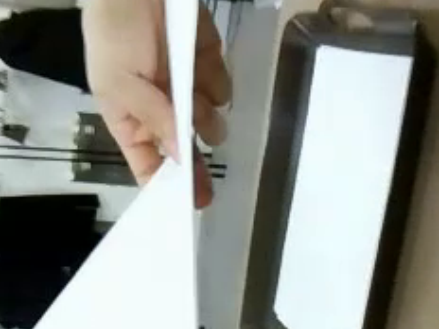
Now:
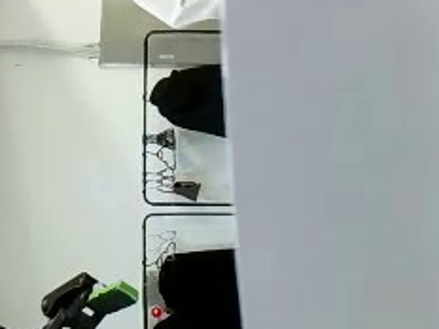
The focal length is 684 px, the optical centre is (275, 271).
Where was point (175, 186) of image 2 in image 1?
[3, 128]
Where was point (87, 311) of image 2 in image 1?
out of view
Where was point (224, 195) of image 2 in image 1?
[51, 140]
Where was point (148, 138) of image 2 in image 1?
out of view
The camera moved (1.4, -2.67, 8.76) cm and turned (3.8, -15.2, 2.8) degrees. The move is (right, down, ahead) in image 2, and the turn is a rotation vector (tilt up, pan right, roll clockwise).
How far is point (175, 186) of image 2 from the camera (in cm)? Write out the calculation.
In image 1: (3, 128)
Lens distortion: too large to triangulate
Depth by eye ≈ 432.3 cm
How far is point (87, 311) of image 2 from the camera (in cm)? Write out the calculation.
In image 1: out of view, so can't triangulate
Depth by eye ≈ 54.6 cm
